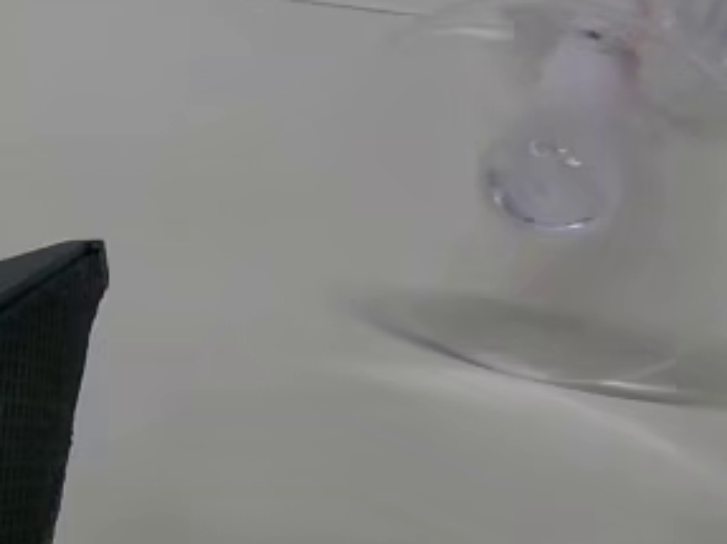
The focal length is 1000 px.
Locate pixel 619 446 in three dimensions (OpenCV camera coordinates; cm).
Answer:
(4.0, 2.7, 16.2)

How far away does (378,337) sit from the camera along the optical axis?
18.2 cm

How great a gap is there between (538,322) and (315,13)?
6.03 inches

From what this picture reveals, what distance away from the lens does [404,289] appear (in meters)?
0.192

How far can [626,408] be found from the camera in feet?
0.555

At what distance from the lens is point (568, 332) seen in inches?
7.22

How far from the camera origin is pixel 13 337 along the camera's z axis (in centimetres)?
7.7

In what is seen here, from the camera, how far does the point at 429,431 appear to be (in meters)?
0.164

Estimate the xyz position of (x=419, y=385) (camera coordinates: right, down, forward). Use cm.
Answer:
(0.9, 1.9, 17.3)

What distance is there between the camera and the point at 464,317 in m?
0.186

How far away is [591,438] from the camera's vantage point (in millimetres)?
164
